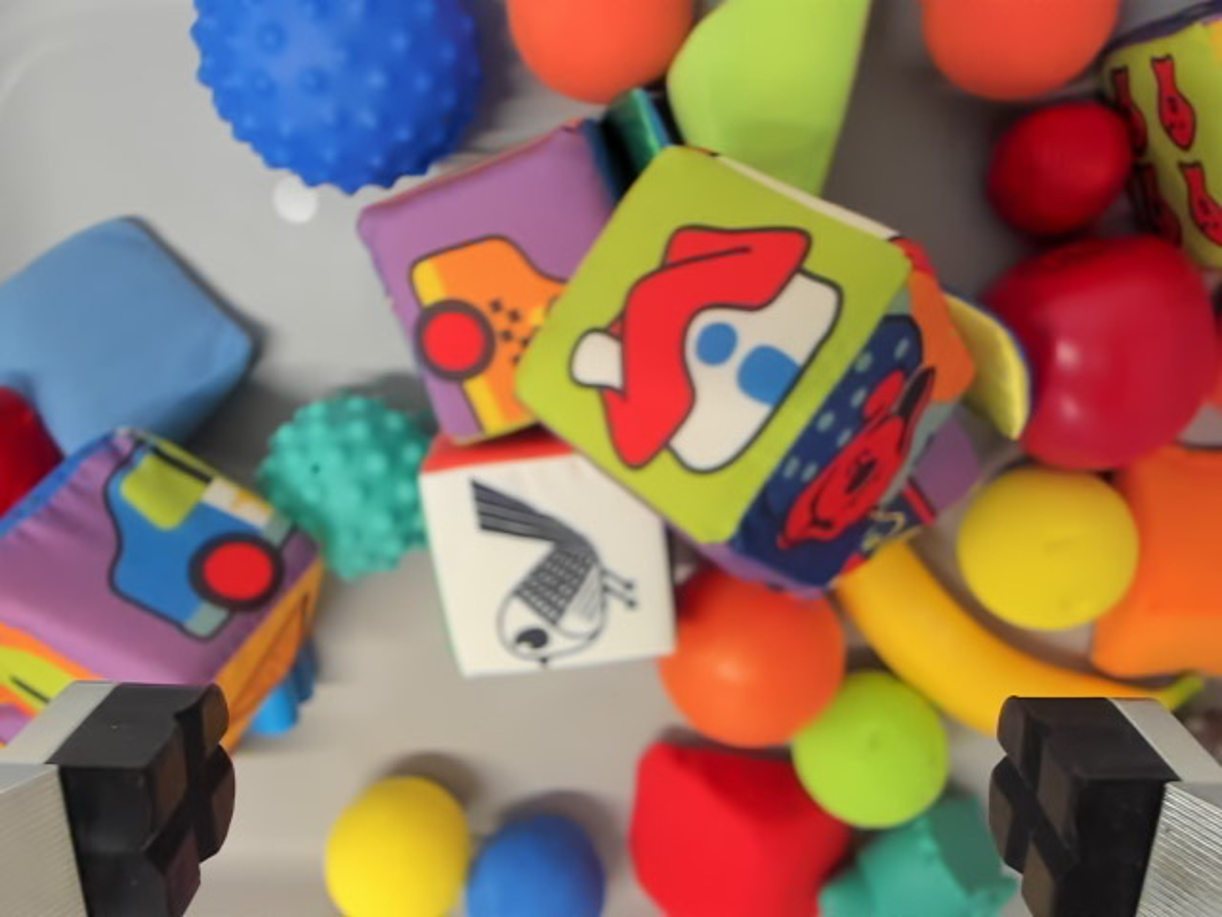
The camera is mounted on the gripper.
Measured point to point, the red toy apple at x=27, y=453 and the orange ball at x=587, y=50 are 0.233 metres apart.
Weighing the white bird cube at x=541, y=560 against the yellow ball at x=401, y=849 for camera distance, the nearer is the white bird cube.
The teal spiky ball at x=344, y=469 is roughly 0.066 metres across.
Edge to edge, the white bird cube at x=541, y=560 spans 0.078 metres.
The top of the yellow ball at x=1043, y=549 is 0.052 metres above the tabletop.
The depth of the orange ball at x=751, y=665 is 0.348 metres.
